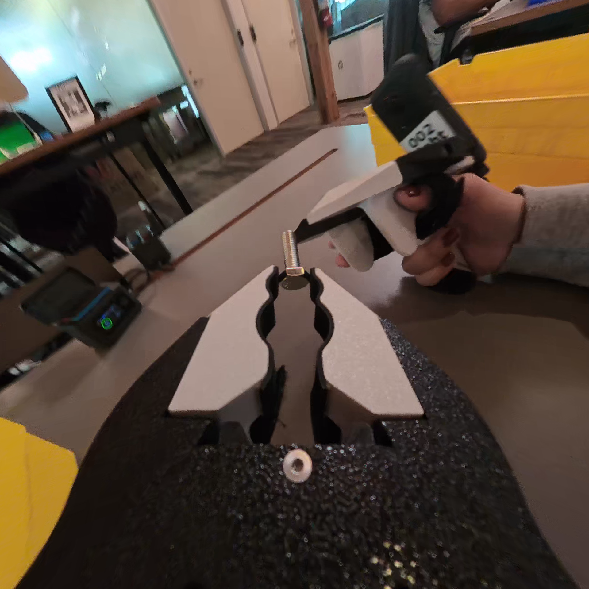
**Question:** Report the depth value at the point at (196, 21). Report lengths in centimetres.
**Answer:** 305.5

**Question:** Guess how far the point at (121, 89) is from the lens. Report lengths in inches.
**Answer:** 111.4

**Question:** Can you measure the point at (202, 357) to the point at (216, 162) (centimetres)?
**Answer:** 429.1

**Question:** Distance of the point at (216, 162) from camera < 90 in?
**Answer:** no

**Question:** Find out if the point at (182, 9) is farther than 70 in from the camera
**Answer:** yes

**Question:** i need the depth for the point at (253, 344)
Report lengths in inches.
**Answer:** 3.3

